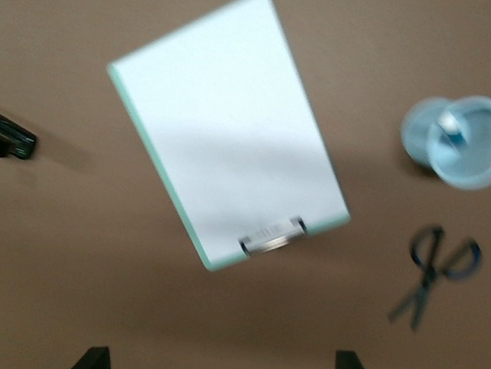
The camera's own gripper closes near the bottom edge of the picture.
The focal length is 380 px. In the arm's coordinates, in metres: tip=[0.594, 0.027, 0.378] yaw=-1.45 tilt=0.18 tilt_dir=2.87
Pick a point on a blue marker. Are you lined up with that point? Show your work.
Blue marker: at (448, 129)
Where the gripper would land: (259, 188)
Gap right in the picture ≈ 0.195 m
Gap up in the picture ≈ 0.083 m
Picture right, in the arm's axes = (cos(yaw), sin(yaw)) = (cos(-1.45), sin(-1.45)) = (0.121, -0.993)
Picture up, in the arm's axes = (-sin(yaw), cos(yaw)) = (0.993, 0.121)
Move = gap right × picture right + gap up × picture up = 0.195 × (0.121, -0.993) + 0.083 × (0.993, 0.121) = (0.106, -0.184) m
Target = tip + move = (0.594, 0.027) + (0.106, -0.184) = (0.700, -0.157) m
Distance to move = √(0.106² + (-0.184)²) = 0.212 m
Lined up (within 0.02 m)? 0.212 ≥ 0.02, so no
